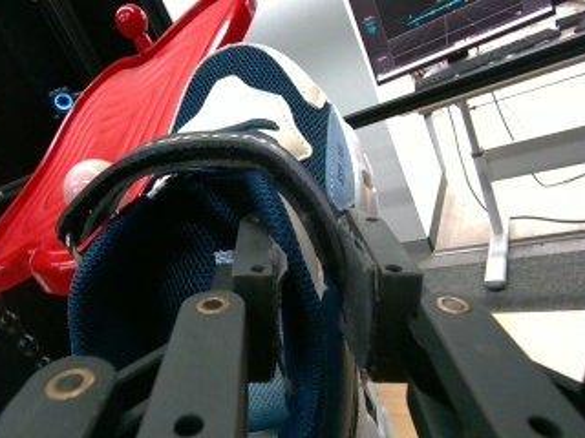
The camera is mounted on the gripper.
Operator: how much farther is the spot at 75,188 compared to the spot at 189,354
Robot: Around 13.0 centimeters
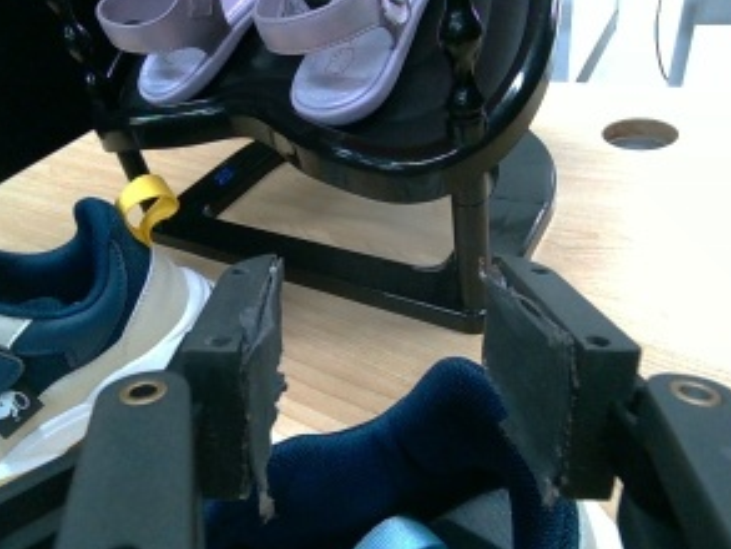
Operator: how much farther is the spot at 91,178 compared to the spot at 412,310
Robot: Around 21.2 centimeters
